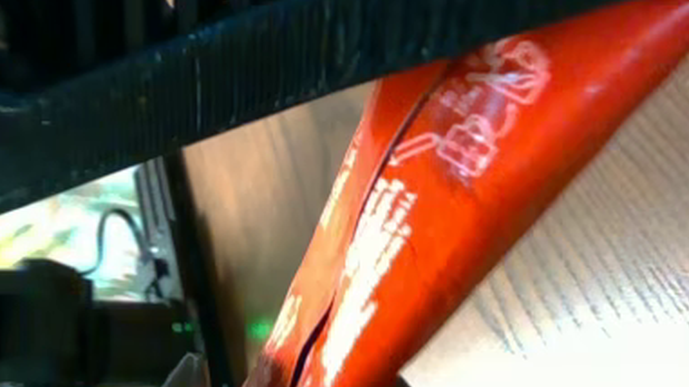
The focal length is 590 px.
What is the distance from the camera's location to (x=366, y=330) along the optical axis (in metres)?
0.067

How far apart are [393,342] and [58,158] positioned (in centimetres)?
4.1

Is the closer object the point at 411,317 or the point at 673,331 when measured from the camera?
the point at 411,317

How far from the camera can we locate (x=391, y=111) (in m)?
0.062

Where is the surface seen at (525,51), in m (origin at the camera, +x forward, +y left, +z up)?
(0.054, -0.016, 0.013)

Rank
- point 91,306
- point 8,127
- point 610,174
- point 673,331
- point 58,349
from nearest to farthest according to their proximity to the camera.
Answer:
point 8,127
point 673,331
point 610,174
point 58,349
point 91,306

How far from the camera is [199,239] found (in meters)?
0.474

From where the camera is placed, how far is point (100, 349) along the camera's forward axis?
0.379 metres

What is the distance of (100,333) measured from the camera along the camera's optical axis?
1.255 feet

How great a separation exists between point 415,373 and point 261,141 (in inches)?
8.21

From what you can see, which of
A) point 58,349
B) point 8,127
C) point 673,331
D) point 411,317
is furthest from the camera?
point 58,349

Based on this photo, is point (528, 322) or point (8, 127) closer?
point (8, 127)

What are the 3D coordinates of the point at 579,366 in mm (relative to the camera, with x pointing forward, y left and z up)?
(235, -87, -65)

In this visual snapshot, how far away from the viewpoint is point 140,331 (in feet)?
1.313

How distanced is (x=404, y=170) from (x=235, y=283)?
14.87 inches

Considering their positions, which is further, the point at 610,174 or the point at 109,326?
the point at 109,326

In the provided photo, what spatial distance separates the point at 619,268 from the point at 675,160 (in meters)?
0.043

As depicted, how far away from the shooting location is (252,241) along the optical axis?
0.416 metres

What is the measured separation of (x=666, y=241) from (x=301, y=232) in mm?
208

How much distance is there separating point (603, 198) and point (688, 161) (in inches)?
1.21

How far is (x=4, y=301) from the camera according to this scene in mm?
340

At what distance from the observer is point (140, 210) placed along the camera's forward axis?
20.34 inches

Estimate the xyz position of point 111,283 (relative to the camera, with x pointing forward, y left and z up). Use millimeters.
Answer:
(469, 194, -75)
